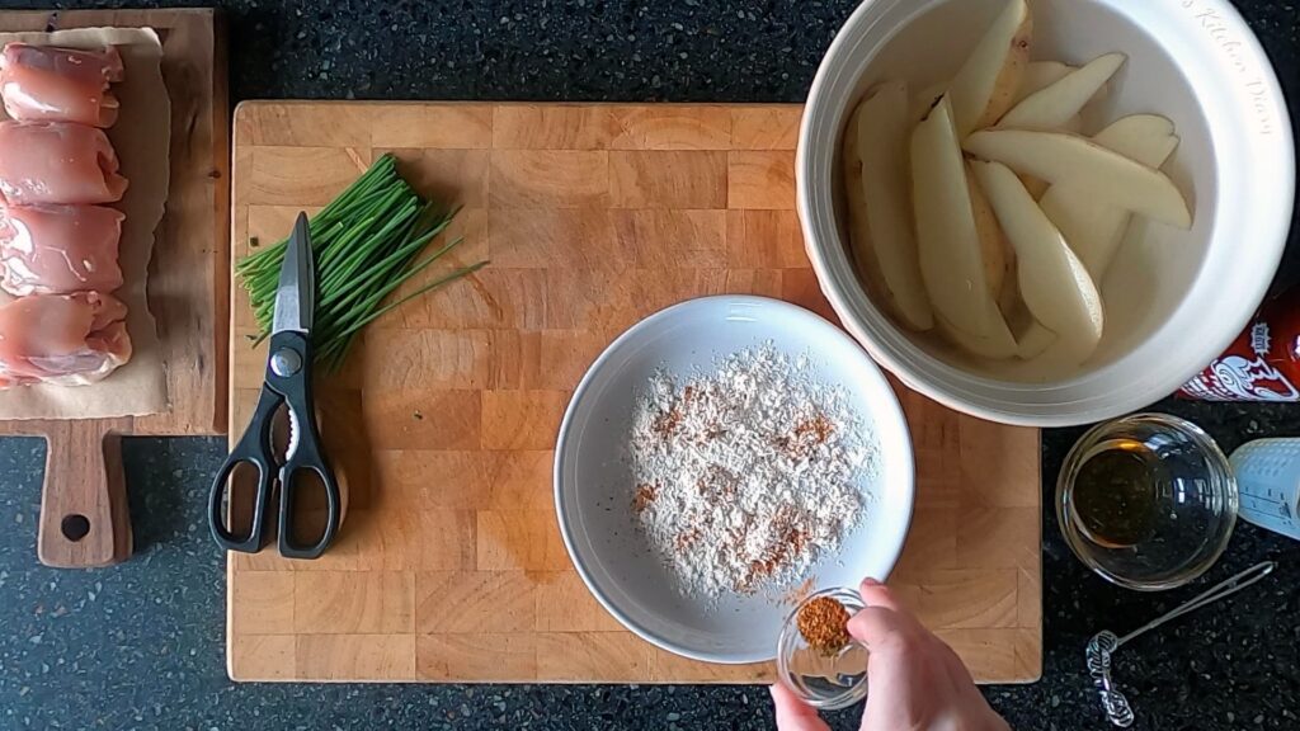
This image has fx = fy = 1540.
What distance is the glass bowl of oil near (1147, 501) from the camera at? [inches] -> 37.5 inches.
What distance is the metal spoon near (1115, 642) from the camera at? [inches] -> 37.5 inches.
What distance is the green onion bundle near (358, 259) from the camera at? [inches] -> 35.5 inches.
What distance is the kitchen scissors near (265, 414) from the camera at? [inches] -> 35.4 inches.
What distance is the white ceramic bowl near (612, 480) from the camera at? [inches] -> 36.1 inches.
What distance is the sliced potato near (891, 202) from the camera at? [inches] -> 31.7 inches.
